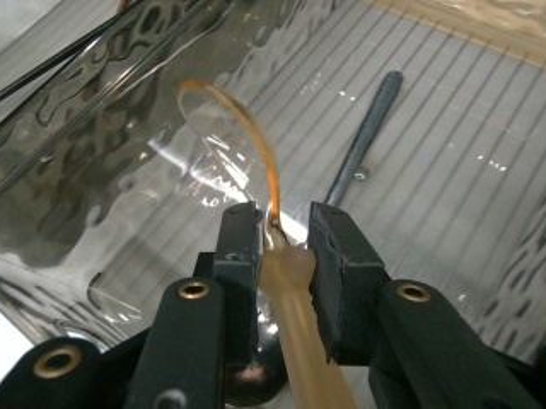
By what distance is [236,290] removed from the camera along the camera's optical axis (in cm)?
7.6

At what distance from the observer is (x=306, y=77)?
21.7cm

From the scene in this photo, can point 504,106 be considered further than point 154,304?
Yes

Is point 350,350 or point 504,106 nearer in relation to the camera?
point 350,350

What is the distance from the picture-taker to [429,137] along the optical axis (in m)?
0.20

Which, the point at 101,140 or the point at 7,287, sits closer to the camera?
the point at 7,287

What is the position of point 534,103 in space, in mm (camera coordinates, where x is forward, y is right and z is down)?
(201, 135, -53)

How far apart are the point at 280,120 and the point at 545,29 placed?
0.15 metres

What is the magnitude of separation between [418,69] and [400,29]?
0.106ft

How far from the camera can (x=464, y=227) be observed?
0.17 m

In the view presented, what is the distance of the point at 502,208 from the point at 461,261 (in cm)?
3.4

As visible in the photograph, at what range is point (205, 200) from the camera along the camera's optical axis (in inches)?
7.35

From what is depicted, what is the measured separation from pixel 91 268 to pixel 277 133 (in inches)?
4.60

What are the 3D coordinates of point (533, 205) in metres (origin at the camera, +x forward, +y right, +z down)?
(0.177, 0.118, 0.000)

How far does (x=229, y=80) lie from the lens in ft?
0.65

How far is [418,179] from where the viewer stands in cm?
18.6

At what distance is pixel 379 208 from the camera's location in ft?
0.59

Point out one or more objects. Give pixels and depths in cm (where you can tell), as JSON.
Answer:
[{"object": "dark utensil", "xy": [367, 135], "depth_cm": 19.5}, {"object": "beige handle", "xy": [285, 263]}]
